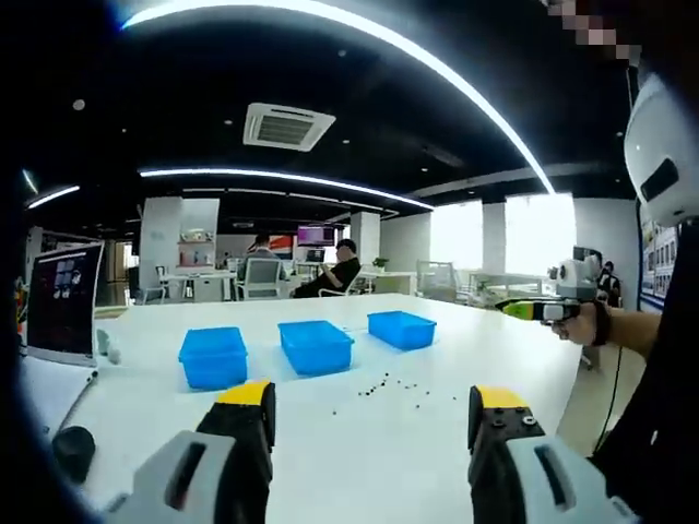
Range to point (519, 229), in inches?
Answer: 131.6 inches.
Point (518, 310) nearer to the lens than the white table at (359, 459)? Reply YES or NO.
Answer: NO.
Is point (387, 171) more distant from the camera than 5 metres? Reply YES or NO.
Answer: NO.
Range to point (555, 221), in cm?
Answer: 272.9 centimetres.
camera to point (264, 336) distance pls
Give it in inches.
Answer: 21.7 inches.
